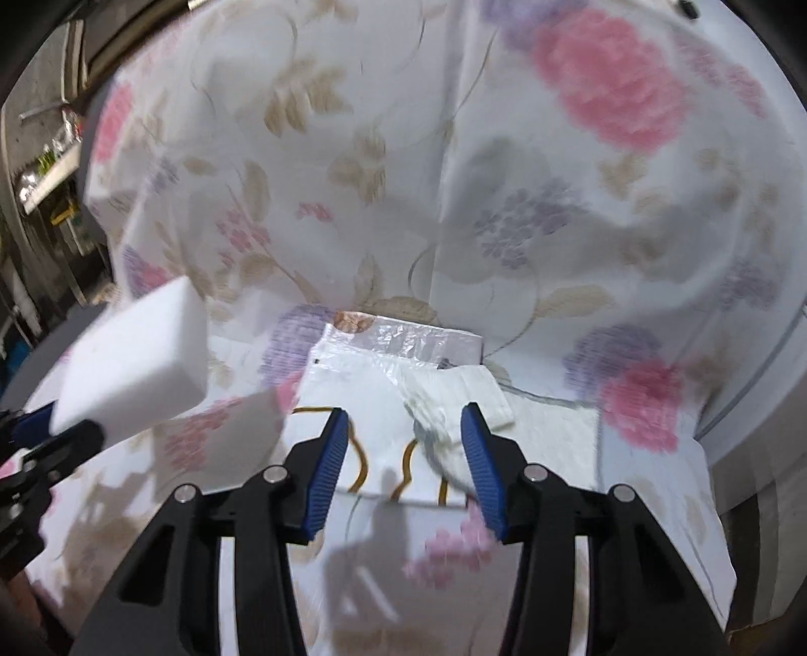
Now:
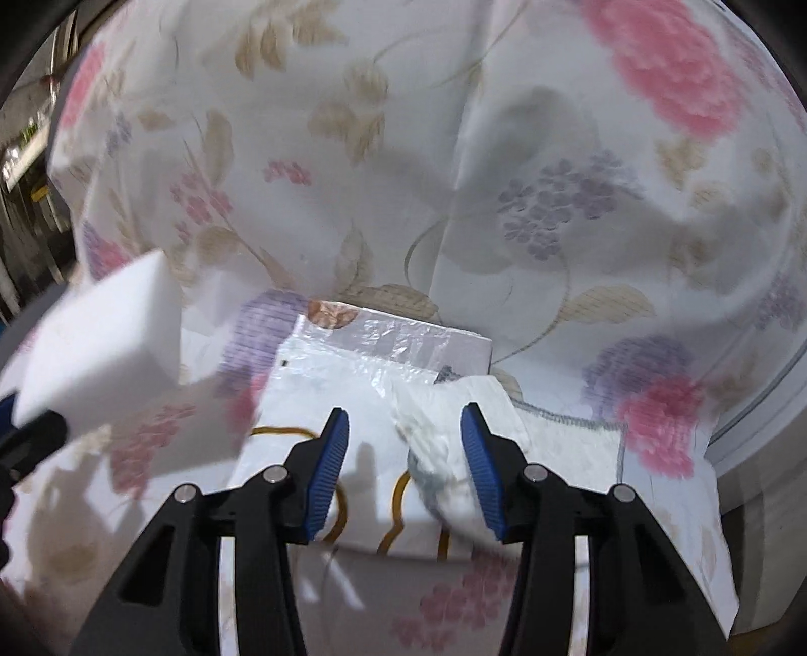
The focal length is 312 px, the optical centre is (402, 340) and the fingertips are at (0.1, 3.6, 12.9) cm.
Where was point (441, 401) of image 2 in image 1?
[439, 382]
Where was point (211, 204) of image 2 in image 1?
[252, 236]
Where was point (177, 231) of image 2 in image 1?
[221, 258]
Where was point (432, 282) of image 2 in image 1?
[430, 293]
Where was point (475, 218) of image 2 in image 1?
[458, 241]
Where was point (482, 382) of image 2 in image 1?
[474, 370]
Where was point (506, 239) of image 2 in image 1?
[483, 256]
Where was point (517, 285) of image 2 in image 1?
[497, 291]
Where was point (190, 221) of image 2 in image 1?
[234, 250]
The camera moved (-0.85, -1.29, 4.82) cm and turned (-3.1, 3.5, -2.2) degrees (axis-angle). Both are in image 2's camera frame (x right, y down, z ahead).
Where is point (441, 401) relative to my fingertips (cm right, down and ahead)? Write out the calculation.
Match in image 1: (439, 382)
Lens distortion: small
With the camera's turn undone = (439, 382) rotated by (3.1, -3.5, 2.2) degrees = (418, 366)
Parallax in y = 366 - 401 = -35 px
Pixels from centre = 366 - 340 = 26 px
Depth = (focal length * move down - pixels from centre * move ahead) / parallax = (312 * (-1.29) - 26 * 4.82) / (-35) = (-402.48 - 125.32) / (-35) = -527.8 / (-35) = 15.1 cm
Right of the camera = (x - centre x) * depth / focal length = (441 - 402) * 15.1 / 312 = 1.9 cm
Down from the camera = (y - centre y) * depth / focal length = (401 - 340) * 15.1 / 312 = 3.0 cm
Offset = (right, down, depth) - fingertips = (1.9, 3.0, 15.1) - (0.1, 3.6, 12.9) = (1.8, -0.6, 2.2) cm
Between the fingers? no
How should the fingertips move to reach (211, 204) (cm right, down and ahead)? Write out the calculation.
Match in image 1: (252, 236)
Lens distortion: too large to triangulate
Estimated depth ~ 15.0 cm
Right of the camera ~ -11.6 cm
Down from the camera ~ -8.3 cm
Offset = (right, down, depth) - fingertips = (-11.6, -8.3, 15.0) - (0.1, 3.6, 12.9) = (-11.7, -11.9, 2.1) cm
Between the fingers? no
